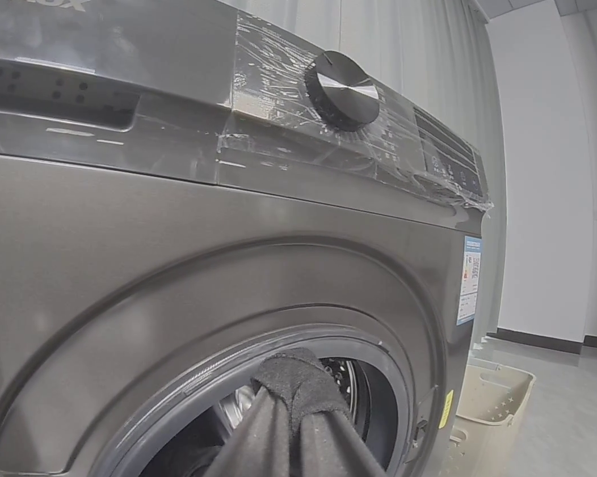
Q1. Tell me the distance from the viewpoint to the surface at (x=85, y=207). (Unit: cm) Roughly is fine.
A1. The depth at the surface at (x=85, y=207) is 12 cm.

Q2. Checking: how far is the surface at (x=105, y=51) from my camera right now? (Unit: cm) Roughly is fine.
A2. From the lens, the surface at (x=105, y=51) is about 11 cm away.

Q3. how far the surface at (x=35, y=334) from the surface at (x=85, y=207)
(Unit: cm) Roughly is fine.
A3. The direct distance between the surface at (x=35, y=334) and the surface at (x=85, y=207) works out to 7 cm.

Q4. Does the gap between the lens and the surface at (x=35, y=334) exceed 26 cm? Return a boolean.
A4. False

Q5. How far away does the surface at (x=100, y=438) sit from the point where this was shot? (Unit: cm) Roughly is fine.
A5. The z-distance from the camera to the surface at (x=100, y=438) is 13 cm.

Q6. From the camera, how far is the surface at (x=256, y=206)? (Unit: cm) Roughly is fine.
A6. Seen from the camera, the surface at (x=256, y=206) lies at a depth of 17 cm.

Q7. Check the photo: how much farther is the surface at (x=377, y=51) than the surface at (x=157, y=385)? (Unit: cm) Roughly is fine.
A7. The offset in depth of the surface at (x=377, y=51) relative to the surface at (x=157, y=385) is 96 cm.

